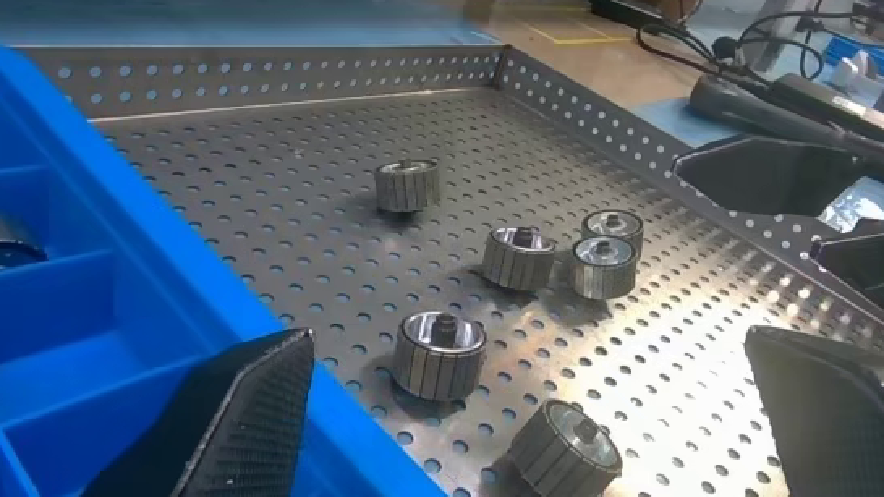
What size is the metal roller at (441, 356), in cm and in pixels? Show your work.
True size ≈ 3.3 cm
Opposite edges: (395, 348), (481, 364)
Size in the image = √((481 - 395)² + (364 - 348)²) = 87 px
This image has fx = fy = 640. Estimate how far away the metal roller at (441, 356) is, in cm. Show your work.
Distance from the camera = focal length · true size / size in the image = 640 · 3.3 / 87 = 24.3 cm
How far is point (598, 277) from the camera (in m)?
0.33
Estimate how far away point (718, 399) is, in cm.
30.4
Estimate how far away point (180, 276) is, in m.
0.18
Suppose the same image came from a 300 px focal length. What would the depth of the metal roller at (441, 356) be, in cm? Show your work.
Distance from the camera = focal length · true size / size in the image = 300 · 3.3 / 87 = 11.4 cm
